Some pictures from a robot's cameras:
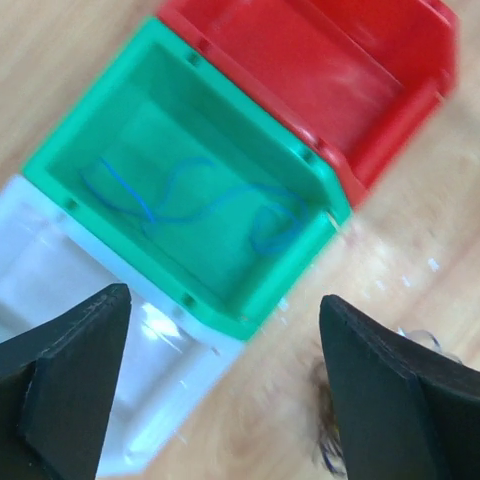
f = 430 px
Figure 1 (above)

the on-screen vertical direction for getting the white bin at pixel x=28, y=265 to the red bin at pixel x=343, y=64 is up
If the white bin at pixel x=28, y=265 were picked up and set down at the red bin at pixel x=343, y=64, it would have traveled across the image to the right.
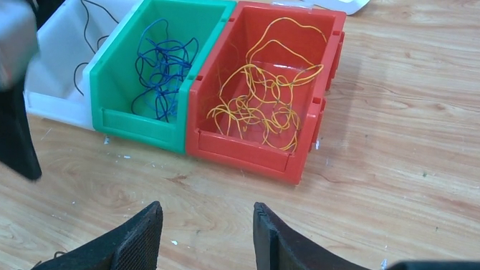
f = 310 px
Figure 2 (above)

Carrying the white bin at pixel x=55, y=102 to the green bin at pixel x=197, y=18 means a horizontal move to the right in the frame.
